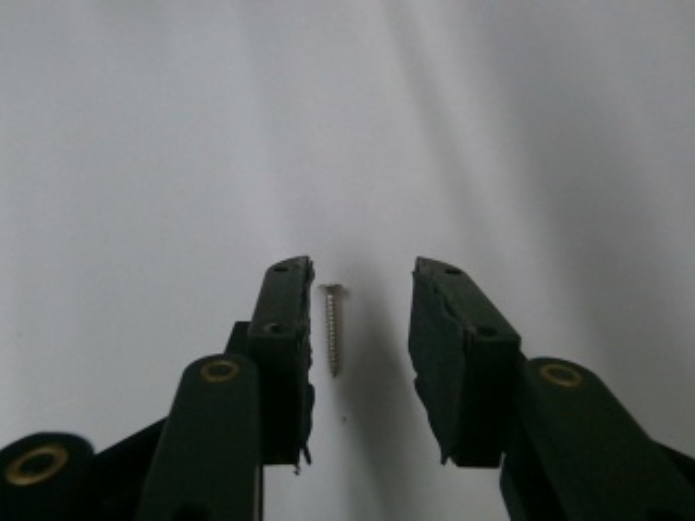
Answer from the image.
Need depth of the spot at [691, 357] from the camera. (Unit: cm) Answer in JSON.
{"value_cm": 12.9}

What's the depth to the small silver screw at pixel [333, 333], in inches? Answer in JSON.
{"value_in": 5.2}

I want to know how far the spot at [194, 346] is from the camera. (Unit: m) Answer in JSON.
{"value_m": 0.134}

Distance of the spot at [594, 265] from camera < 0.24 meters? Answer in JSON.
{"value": true}

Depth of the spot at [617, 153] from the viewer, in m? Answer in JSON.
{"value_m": 0.146}

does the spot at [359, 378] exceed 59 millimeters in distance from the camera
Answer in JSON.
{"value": true}

